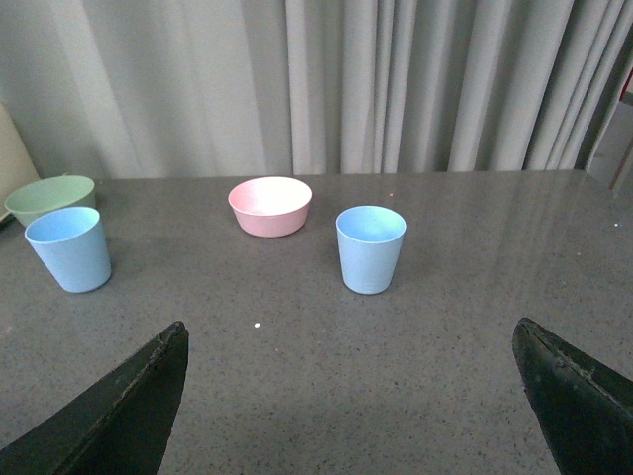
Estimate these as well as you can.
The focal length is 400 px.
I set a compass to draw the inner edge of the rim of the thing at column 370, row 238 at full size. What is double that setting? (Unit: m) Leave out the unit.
0.072
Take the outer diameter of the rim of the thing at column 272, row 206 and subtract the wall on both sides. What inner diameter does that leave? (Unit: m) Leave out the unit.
0.116
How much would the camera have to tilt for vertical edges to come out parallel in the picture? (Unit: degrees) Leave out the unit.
33
